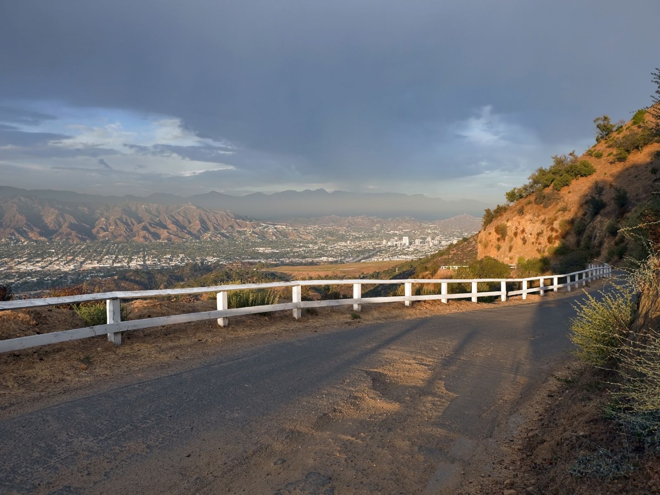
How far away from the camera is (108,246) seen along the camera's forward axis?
53.7m

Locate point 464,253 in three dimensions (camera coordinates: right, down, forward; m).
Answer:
(17.78, 0.80, 65.43)

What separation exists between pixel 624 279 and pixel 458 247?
6550 centimetres

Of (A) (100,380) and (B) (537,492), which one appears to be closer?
(B) (537,492)

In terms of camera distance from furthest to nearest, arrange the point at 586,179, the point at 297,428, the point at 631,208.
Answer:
the point at 586,179 → the point at 631,208 → the point at 297,428

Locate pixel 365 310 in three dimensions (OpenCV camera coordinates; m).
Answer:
(1.04, 1.87, 14.59)

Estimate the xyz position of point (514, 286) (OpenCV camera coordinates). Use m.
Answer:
(10.95, 2.35, 29.44)

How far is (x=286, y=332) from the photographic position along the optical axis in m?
10.7

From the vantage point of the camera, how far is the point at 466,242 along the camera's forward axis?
7210 cm

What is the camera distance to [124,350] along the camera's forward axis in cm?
819

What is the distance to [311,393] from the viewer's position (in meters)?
6.20

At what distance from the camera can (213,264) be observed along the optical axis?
1819 inches

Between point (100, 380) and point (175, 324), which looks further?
point (175, 324)

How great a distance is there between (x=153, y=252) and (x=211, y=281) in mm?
34884

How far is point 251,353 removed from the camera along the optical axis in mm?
8435

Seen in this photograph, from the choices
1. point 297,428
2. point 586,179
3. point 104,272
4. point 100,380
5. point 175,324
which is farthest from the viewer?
point 586,179

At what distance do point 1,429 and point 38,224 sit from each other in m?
60.2

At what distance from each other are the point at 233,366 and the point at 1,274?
21263 mm

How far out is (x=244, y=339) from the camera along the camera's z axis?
9.63 metres

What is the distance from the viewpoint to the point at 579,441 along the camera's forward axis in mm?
4393

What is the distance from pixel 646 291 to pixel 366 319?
780cm

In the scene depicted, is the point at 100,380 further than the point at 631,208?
No

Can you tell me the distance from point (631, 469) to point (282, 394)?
3.81 metres
